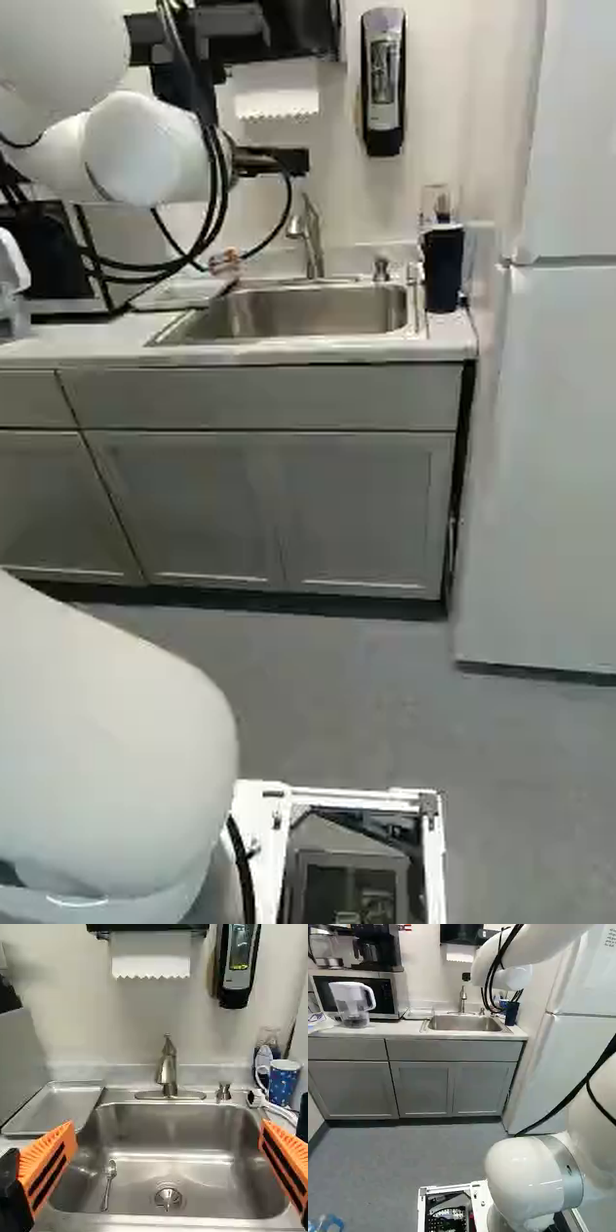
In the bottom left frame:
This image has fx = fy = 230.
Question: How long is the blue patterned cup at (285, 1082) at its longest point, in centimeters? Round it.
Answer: 15 cm

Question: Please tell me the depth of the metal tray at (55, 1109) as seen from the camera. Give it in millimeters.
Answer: 786 mm

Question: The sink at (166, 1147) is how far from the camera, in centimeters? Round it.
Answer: 86 cm

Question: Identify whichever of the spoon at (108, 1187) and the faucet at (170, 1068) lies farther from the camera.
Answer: The spoon

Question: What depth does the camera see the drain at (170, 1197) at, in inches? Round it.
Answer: 29 in

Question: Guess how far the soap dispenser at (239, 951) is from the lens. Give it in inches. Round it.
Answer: 26 in

